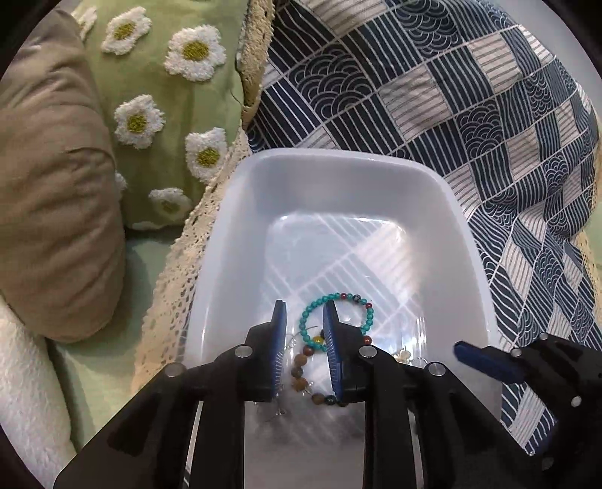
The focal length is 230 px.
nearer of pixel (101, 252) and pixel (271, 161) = pixel (101, 252)
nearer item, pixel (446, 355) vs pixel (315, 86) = pixel (446, 355)
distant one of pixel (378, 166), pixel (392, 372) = pixel (378, 166)
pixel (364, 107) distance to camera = 8.3 inches
